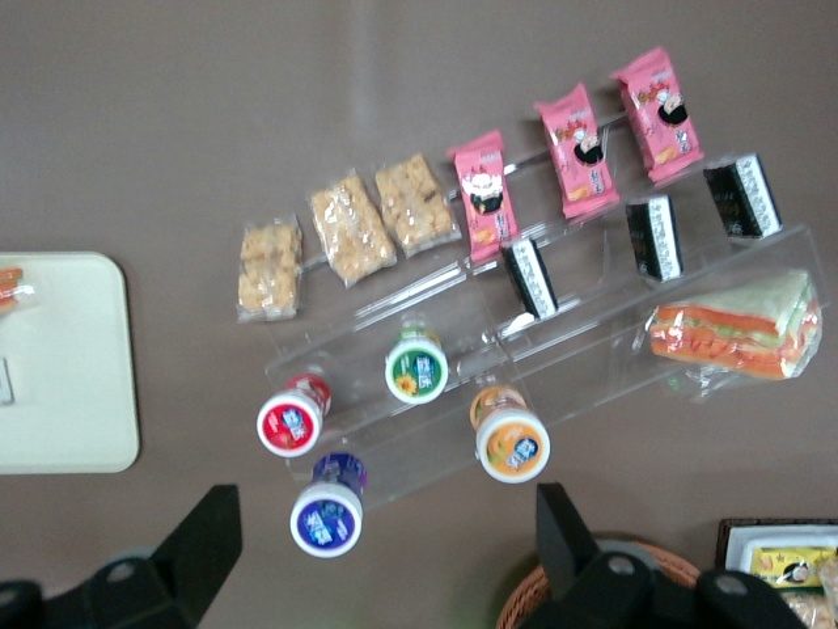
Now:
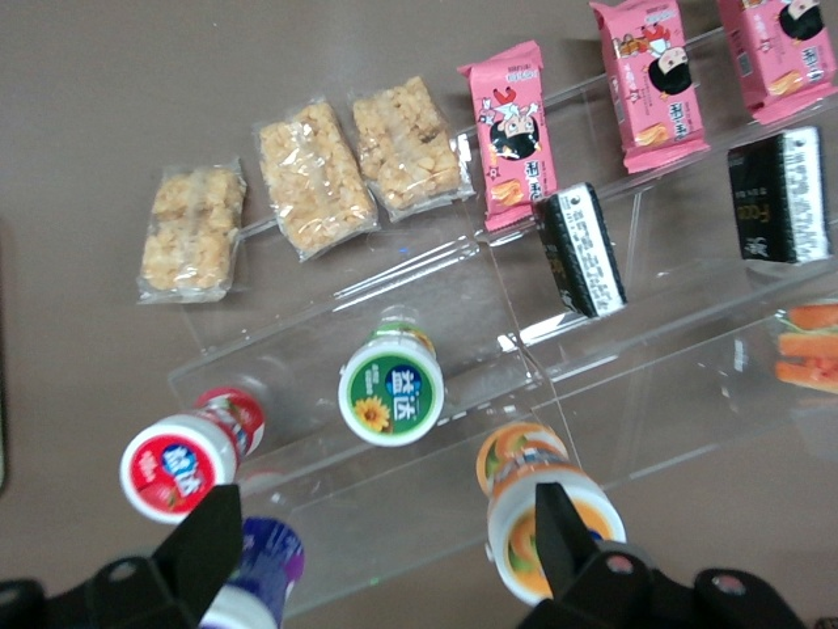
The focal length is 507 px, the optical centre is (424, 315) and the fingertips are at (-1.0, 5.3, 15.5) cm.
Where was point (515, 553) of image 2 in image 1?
[490, 453]
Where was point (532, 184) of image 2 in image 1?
[500, 229]
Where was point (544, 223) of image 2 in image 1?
[506, 262]
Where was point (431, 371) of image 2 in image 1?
[439, 358]
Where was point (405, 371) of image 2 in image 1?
[424, 359]
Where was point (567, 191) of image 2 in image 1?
[518, 244]
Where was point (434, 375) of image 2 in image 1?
[441, 360]
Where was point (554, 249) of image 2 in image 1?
[513, 278]
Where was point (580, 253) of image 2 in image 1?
[528, 281]
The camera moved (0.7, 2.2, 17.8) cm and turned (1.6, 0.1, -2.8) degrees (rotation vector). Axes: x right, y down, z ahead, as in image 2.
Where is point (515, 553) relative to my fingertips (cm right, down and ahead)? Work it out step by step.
Match in image 1: (490, 453)
Lens distortion: small
With the camera's turn undone = (490, 453) rotated by (-1.6, -0.1, 2.8) degrees = (482, 471)
Disparity in y = 471 − 553 = -82 px
Pixels from centre = 471 − 315 = 156 px
Depth = (focal length × move down − pixels from centre × move ahead) / disparity = (507 × 2.2 − 156 × 17.8) / (-82) = (1115.4 − 2776.8) / (-82) = -1661.4 / (-82) = 20.3 cm
Right of the camera = (x − centre x) × depth / focal length = (515 − 424) × 20.3 / 507 = 3.6 cm
Down from the camera = (y − centre y) × depth / focal length = (553 − 315) × 20.3 / 507 = 9.5 cm
Offset = (right, down, depth) − fingertips = (3.6, 9.5, 20.3) − (-1.0, 5.3, 15.5) = (4.6, 4.2, 4.8) cm
Between the fingers? no
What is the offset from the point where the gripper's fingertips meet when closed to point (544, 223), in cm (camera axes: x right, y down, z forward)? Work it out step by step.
Match in image 1: (506, 262)
Lens distortion: small
With the camera's turn undone = (506, 262) rotated by (-1.6, -0.1, 2.8) degrees = (507, 280)
Disparity in y = 280 − 223 = 57 px
Pixels from centre = 280 − 315 = -35 px
Depth = (focal length × move down − pixels from centre × move ahead) / disparity = (507 × 2.2 − (-35) × 17.8) / 57 = (1115.4 − (-623)) / 57 = 1738.4 / 57 = 30.5 cm
Right of the camera = (x − centre x) × depth / focal length = (544 − 424) × 30.5 / 507 = 7.2 cm
Down from the camera = (y − centre y) × depth / focal length = (223 − 315) × 30.5 / 507 = -5.5 cm
Offset = (right, down, depth) − fingertips = (7.2, -5.5, 30.5) − (-1.0, 5.3, 15.5) = (8.2, -10.8, 15.0) cm
Between the fingers? no
